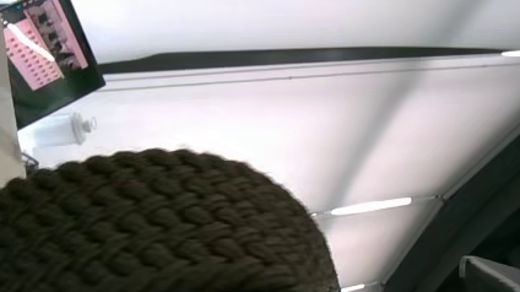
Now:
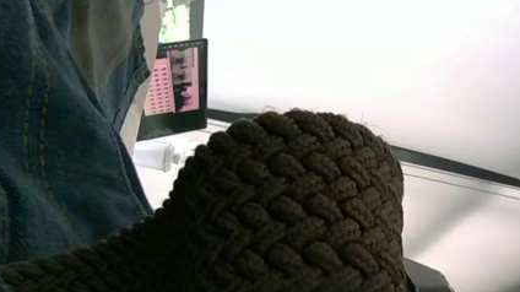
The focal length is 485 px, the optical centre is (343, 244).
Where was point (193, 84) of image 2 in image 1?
[69, 40]
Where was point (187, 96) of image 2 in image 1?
[68, 55]
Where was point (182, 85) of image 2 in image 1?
[58, 44]
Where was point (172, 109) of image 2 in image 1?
[59, 75]
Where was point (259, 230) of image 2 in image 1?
moved
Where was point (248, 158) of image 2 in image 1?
moved
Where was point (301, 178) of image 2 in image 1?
moved
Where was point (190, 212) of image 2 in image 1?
on the gripper
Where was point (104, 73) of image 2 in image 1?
out of view
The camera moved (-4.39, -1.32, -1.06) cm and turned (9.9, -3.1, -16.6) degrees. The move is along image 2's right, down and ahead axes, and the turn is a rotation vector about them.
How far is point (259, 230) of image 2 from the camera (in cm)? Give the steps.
Same point in image 1: it moved, so can't triangulate
Depth by eye ≈ 7.0 cm
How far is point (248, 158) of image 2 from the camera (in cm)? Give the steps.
Same point in image 1: it moved, so can't triangulate
Depth by eye ≈ 7.4 cm
